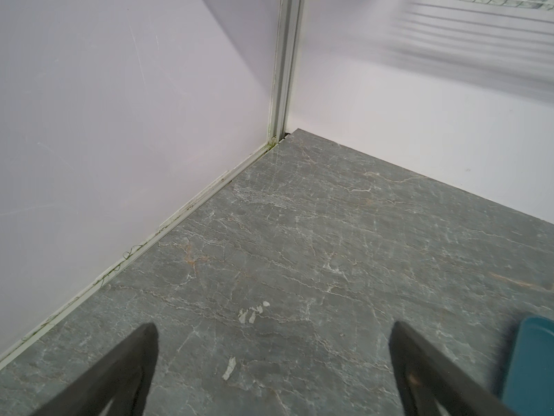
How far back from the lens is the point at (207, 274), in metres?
0.282
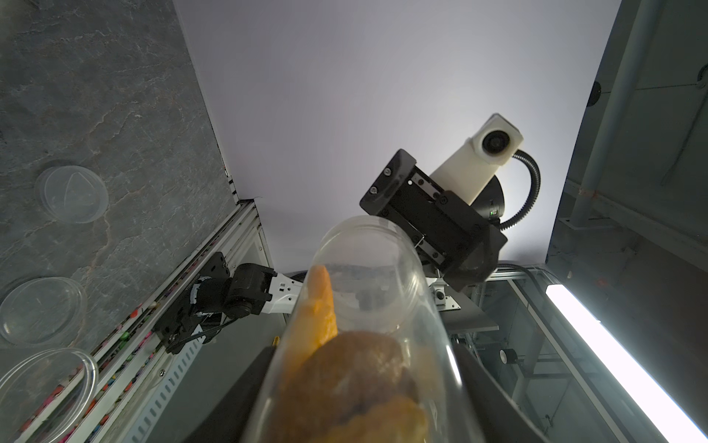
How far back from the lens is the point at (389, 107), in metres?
0.618
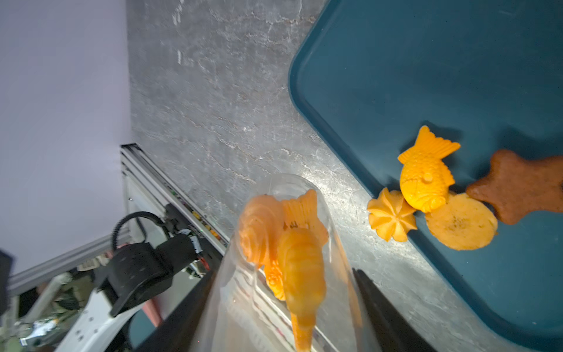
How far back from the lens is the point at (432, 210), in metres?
0.155
